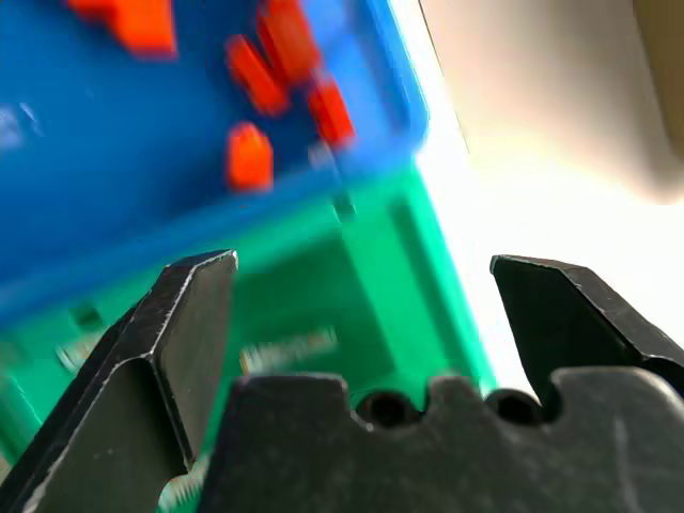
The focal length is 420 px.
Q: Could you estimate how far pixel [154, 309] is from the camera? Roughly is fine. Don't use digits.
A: sixty-seven millimetres
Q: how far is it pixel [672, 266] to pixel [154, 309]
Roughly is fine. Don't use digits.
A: three hundred seventy-one millimetres
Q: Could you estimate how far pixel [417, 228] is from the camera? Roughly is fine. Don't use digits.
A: one hundred fifty-nine millimetres
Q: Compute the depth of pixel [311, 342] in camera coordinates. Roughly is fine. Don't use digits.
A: two hundred eighteen millimetres
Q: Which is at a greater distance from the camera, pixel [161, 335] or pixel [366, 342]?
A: pixel [366, 342]
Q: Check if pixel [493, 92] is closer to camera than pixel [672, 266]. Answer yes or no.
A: yes
